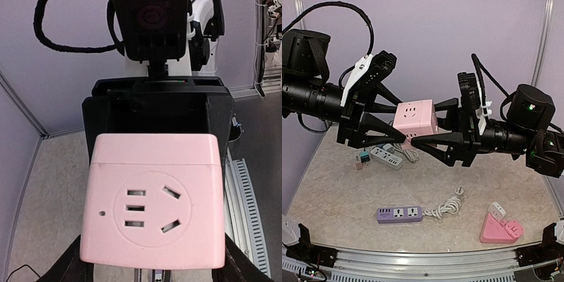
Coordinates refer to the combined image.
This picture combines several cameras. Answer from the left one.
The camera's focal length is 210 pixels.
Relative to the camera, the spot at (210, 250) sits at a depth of 67 mm.
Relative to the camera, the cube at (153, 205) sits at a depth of 77 mm.
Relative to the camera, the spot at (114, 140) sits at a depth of 93 mm.
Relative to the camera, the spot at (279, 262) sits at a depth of 371 mm.
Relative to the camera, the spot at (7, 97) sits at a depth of 779 mm.
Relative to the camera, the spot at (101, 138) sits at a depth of 94 mm.
